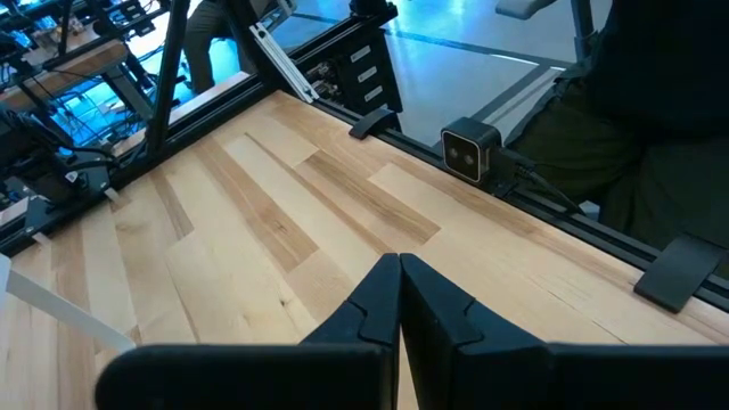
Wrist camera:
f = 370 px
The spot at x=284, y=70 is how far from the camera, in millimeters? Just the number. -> 577
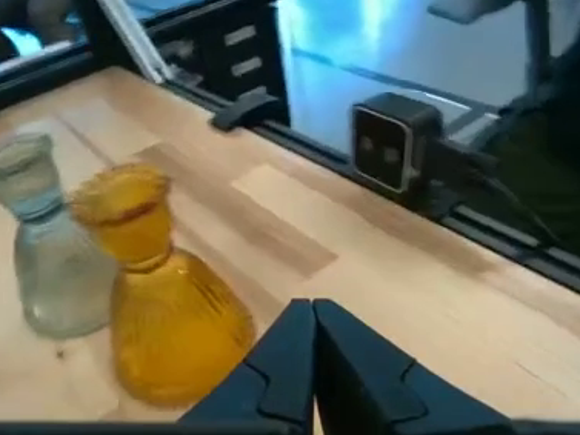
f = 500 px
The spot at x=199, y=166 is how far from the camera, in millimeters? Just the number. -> 375
